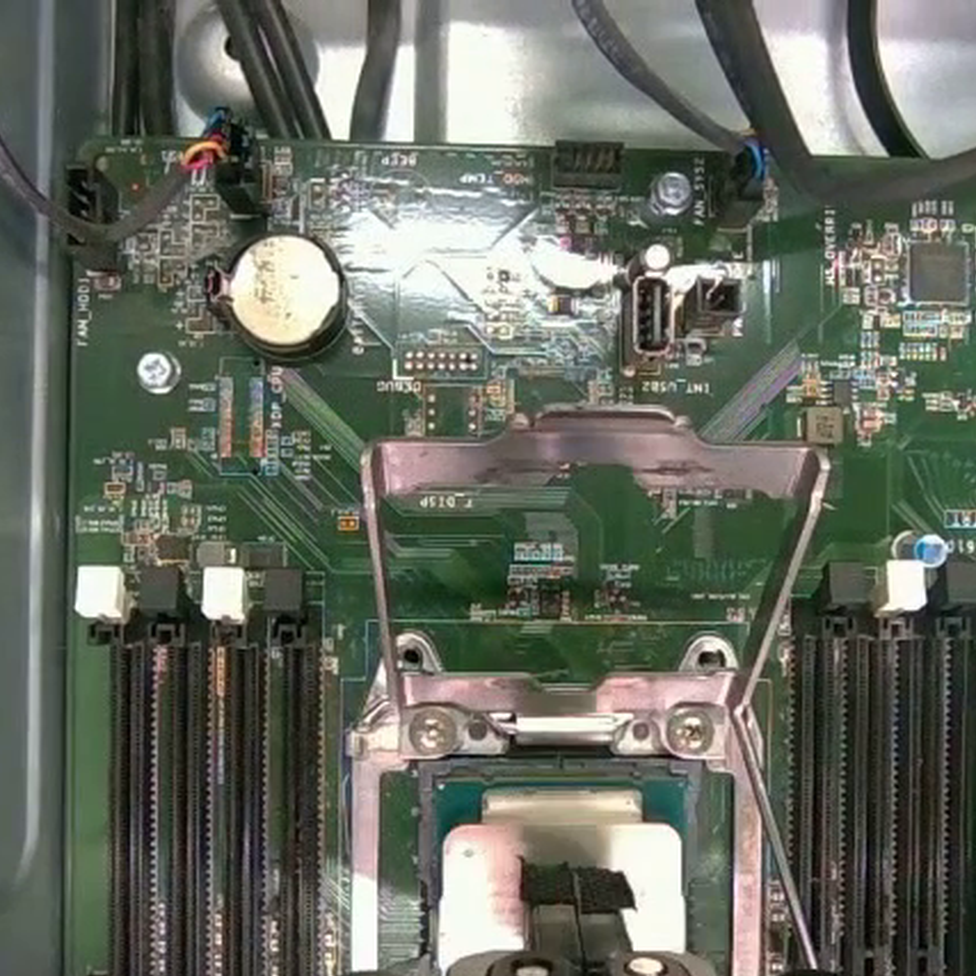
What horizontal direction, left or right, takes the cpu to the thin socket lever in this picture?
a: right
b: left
a

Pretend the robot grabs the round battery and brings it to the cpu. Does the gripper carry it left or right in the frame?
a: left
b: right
b

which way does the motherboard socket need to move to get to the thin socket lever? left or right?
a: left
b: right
b

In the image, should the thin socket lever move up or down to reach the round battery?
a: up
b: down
a

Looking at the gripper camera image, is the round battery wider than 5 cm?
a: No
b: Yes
a

